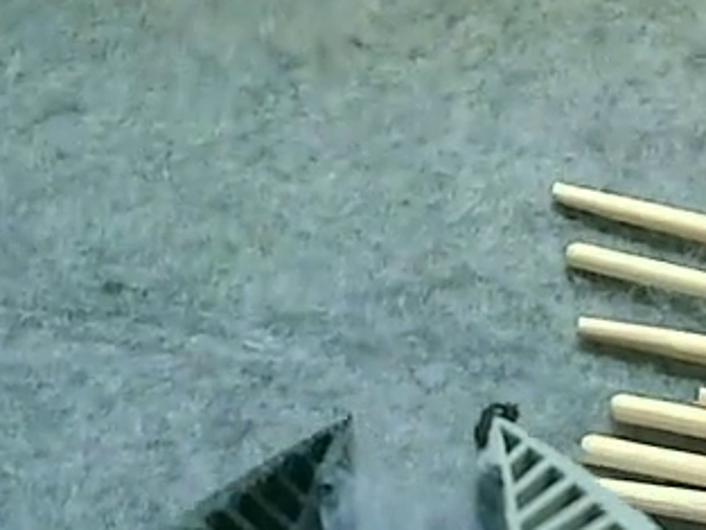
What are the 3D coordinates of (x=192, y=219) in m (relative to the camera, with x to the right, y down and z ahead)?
(-0.040, -0.011, 0.257)

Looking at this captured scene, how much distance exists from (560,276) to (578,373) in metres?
0.03

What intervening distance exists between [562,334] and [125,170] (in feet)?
0.41

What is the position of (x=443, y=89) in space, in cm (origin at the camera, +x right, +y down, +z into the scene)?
(2.4, -4.6, 26.7)

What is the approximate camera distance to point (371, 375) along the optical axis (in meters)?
0.22

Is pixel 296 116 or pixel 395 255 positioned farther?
pixel 296 116

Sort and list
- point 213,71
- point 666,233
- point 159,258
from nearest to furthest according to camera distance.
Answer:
1. point 666,233
2. point 159,258
3. point 213,71

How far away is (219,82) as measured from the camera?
282 mm

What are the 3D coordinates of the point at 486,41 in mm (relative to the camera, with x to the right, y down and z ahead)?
(36, -60, 273)

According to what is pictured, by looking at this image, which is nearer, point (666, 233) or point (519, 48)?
point (666, 233)

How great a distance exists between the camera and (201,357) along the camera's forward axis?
0.768ft

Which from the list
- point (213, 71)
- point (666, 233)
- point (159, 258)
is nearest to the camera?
point (666, 233)

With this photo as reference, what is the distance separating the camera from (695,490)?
0.639 ft

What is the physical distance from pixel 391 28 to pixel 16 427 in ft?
0.47

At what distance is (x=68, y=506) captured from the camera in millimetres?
219

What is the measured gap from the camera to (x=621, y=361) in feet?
0.71

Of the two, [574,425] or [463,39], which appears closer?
[574,425]

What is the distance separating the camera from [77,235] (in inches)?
10.26

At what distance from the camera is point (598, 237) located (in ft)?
0.76

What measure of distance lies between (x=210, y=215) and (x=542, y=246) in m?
0.08

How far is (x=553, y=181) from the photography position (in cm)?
24.4

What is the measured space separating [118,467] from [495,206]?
10.5cm

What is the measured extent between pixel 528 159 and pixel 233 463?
0.10m
